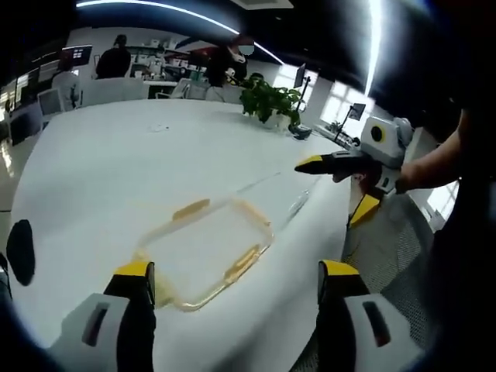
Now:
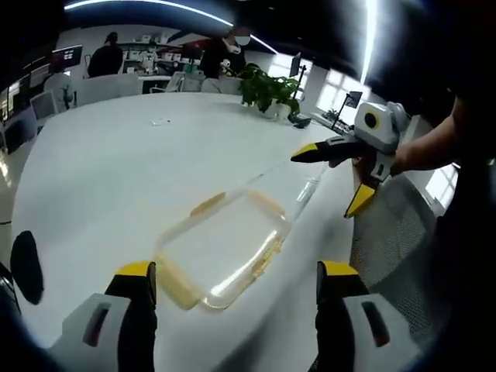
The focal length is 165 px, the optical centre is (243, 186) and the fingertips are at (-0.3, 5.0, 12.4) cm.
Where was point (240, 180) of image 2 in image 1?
[232, 187]
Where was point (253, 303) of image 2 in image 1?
[227, 306]
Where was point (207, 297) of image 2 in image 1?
[181, 296]
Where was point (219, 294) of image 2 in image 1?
[194, 295]
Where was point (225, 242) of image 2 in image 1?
[204, 247]
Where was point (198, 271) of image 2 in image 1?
[176, 271]
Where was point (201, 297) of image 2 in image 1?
[175, 297]
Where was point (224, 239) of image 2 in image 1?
[204, 243]
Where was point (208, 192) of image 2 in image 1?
[195, 198]
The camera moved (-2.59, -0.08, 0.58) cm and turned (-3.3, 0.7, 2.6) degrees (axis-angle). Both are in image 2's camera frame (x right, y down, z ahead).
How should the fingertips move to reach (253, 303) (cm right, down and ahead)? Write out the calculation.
Match in image 1: (227, 306)
Lens distortion: too large to triangulate
Depth by eye ≈ 14.2 cm
Right of the camera ≈ 1.0 cm
Down from the camera ≈ 12.3 cm
Offset = (right, down, depth) - fingertips = (1.0, 12.3, 14.2) - (-0.3, 5.0, 12.4) = (1.3, 7.3, 1.8) cm
Is that point where the fingertips would close? no
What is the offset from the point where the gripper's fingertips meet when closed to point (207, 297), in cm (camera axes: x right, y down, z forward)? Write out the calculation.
Match in image 1: (181, 296)
Lens distortion: too large to triangulate
Depth by eye ≈ 13.6 cm
Right of the camera ≈ -3.7 cm
Down from the camera ≈ 11.2 cm
Offset = (right, down, depth) - fingertips = (-3.7, 11.2, 13.6) - (-0.3, 5.0, 12.4) = (-3.4, 6.2, 1.2) cm
Is that point where the fingertips would close? no
